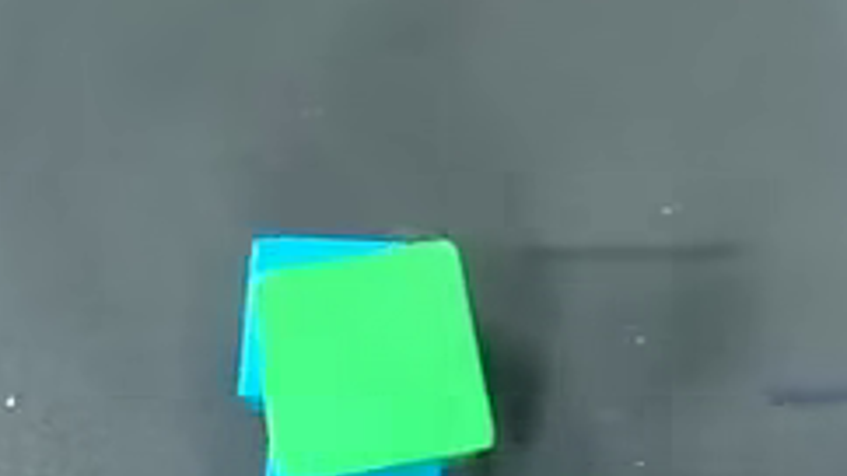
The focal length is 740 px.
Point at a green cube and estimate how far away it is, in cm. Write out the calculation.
Position in the image: (372, 383)
Edges: (264, 379), (478, 343)
Apparent size = √((478 − 264)² + (379 − 343)²) = 217 px
True size ≈ 2.9 cm
Distance = focal length × true size / apparent size = 740 × 2.9 / 217 = 9.9 cm
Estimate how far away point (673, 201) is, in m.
0.169
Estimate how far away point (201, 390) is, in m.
0.159
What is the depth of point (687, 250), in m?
0.166
